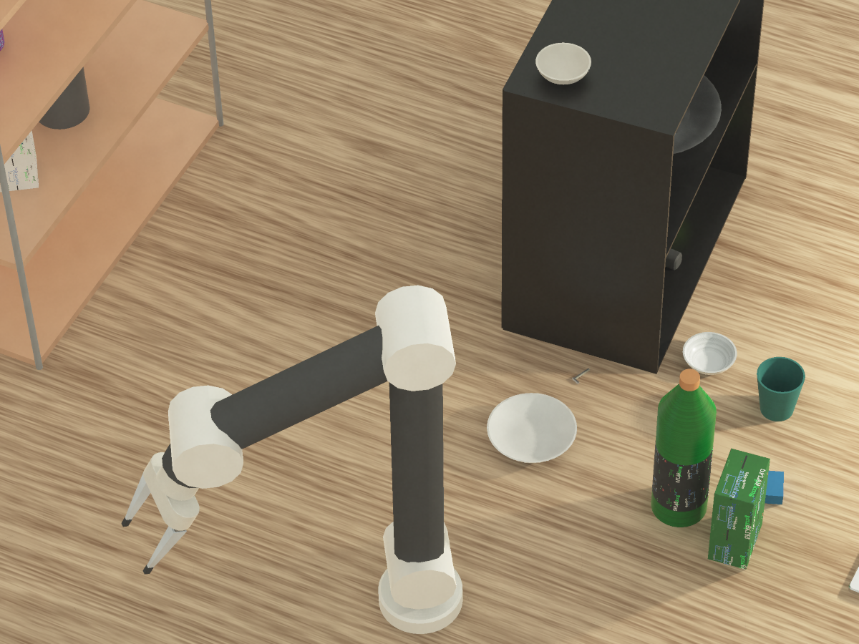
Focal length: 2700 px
- Find the depth of the block @ (774,488).
- Roughly 4.23 metres from the viewpoint.
- Could you estimate how far the bowl @ (709,353) is from the camera?
- It's 4.44 metres away.
- Determine whether the spot at (602,518) or the spot at (429,37) is closer to the camera.
- The spot at (602,518) is closer to the camera.
- What's the z-distance of the spot at (706,346) from the camera?
- Somewhere near 4.44 metres.
- What's the camera's distance to the spot at (535,14)?
- That's 5.00 metres.
